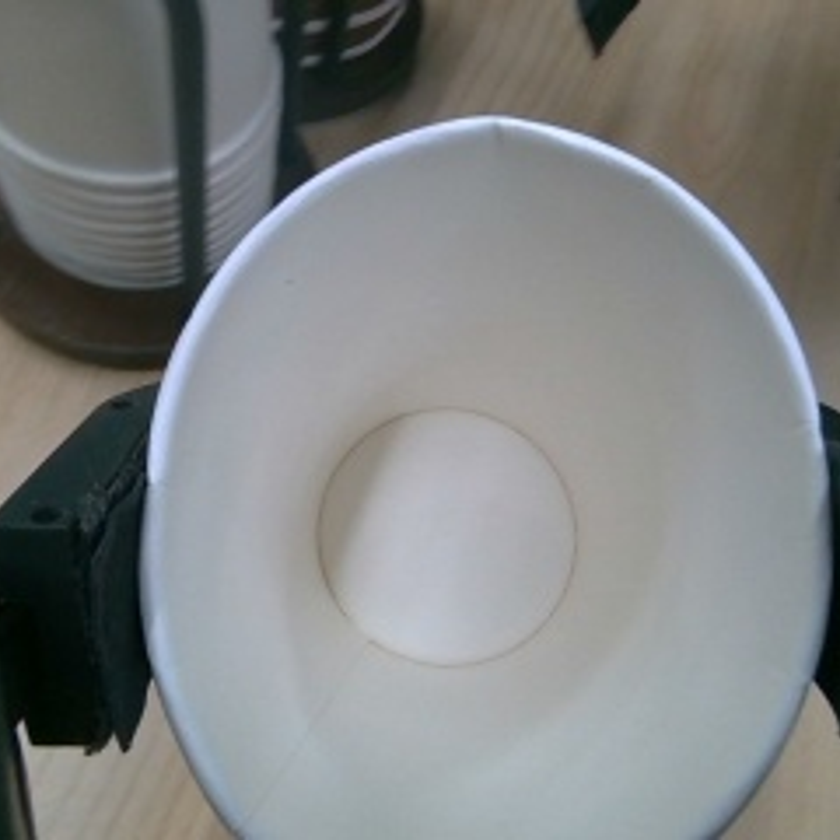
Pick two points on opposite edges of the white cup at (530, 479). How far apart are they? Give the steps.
Real size ≈ 6.9 cm
Edge pixels: (152, 479), (824, 479)
Size in the image = 824 - 152 = 672 px
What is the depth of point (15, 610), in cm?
6.8
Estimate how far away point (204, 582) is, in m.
0.082
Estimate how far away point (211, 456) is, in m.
0.083
